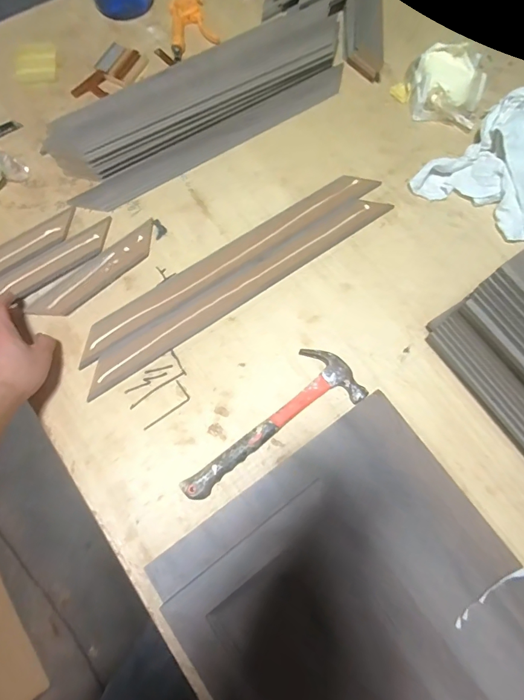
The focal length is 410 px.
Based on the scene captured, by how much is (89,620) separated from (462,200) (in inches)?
56.09

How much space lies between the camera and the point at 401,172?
2.216 ft

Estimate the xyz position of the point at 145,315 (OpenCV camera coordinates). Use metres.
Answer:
(-0.165, -0.049, 0.579)

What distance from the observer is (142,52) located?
28.25 inches

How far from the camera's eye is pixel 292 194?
0.645m

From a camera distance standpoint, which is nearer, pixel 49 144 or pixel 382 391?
pixel 382 391

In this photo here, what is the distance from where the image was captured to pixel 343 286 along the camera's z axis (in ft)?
2.003

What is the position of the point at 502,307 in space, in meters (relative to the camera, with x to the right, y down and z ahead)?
(0.258, -0.046, 0.436)

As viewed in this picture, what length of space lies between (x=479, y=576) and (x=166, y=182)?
69.6 cm

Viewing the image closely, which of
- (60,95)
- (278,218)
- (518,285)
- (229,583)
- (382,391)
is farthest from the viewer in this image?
(60,95)

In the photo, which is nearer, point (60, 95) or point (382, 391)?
point (382, 391)

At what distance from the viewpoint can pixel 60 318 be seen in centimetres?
57.6

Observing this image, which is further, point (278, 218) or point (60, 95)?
point (60, 95)

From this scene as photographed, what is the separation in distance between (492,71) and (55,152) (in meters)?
0.787

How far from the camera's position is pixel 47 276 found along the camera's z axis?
59.1cm

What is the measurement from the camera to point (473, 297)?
463 mm

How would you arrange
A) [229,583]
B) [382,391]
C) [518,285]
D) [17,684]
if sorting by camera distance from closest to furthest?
[518,285]
[229,583]
[382,391]
[17,684]

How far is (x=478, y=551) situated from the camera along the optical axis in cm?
49.9

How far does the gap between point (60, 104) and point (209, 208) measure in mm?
332

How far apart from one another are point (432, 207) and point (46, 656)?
4.858 ft

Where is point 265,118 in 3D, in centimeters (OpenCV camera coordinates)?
(0.7, -38.8, 68.4)

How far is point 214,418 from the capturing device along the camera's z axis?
54.4 centimetres

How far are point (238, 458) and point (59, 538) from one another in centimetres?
103.6
